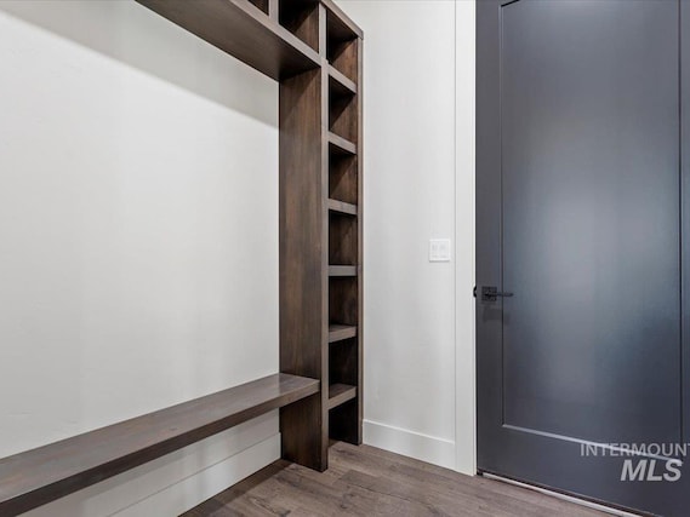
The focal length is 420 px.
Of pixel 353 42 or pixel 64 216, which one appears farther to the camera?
pixel 353 42

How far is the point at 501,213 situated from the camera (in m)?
2.05

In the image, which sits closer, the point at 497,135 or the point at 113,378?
the point at 113,378

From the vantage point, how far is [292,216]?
2.21 m

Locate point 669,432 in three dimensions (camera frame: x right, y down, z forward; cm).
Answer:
(131, 71, 169)

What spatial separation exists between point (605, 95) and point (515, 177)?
19.0 inches

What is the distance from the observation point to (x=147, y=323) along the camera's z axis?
1.63 metres

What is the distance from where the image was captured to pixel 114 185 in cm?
153

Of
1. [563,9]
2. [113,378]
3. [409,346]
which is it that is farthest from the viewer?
[409,346]

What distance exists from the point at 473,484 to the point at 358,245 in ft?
4.49

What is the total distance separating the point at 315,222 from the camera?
213 centimetres

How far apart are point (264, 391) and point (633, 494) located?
5.34 ft

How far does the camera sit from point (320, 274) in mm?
2128

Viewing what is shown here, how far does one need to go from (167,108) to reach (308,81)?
0.77 m

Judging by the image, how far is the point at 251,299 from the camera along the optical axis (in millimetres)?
2112

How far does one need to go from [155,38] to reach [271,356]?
1.57 meters

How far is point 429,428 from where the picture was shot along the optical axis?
226cm

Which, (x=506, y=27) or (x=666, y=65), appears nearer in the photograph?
(x=666, y=65)

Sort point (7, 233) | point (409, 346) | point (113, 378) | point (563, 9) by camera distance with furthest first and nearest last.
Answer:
point (409, 346), point (563, 9), point (113, 378), point (7, 233)

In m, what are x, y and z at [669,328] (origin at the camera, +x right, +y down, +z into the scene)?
(1.31, 0.28, 1.69)

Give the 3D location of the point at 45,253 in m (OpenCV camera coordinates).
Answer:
(-0.98, -0.02, 1.35)

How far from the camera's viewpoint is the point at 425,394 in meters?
2.28

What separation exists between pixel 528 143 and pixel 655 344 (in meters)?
1.02
